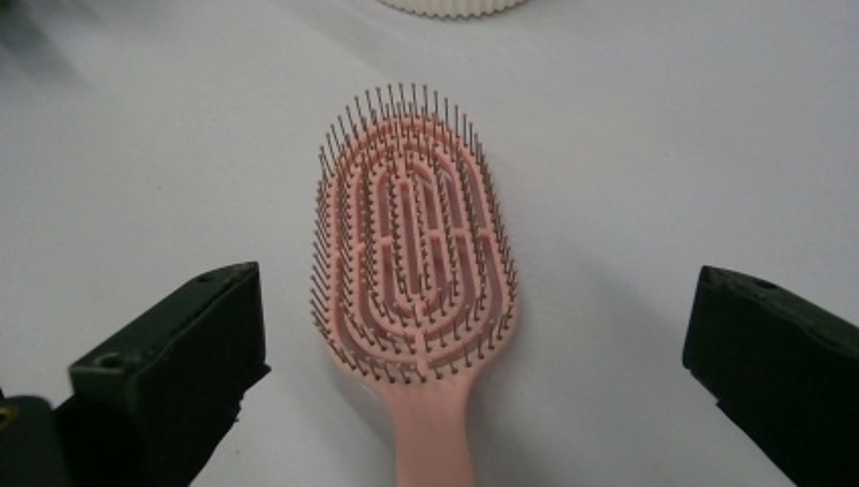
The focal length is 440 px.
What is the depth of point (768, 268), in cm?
15.9
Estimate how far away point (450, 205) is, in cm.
18.0
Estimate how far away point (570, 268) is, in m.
0.167
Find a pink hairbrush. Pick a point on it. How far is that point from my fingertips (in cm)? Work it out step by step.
Where the fingertips would meet: pixel (463, 269), depth: about 11.2 cm
Pink hairbrush: pixel (412, 279), depth: about 15.9 cm
Forward = object depth - fingertip depth = 15.9 - 11.2 = 4.7 cm
Right of the fingertips: about -1.5 cm
Down from the fingertips: about 0.6 cm
Distance = sqrt(forward^2 + right^2 + down^2) = sqrt(4.7^2 + (-1.5)^2 + 0.6^2) = 5.0 cm
